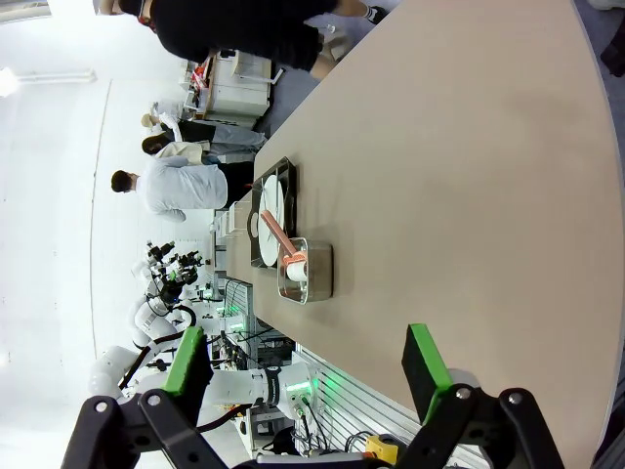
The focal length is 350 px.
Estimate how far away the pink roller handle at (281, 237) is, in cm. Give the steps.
Real size ≈ 10.7 cm
Edges: (263, 211), (293, 254)
Apparent size = √((293 − 263)² + (254 − 211)²) = 52 px
Distance from the camera = focal length × real size ÷ apparent size = 350 × 10.7 ÷ 52 = 72.0 cm
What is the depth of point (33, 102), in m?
3.693
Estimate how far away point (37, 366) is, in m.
3.533
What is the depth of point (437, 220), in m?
0.408
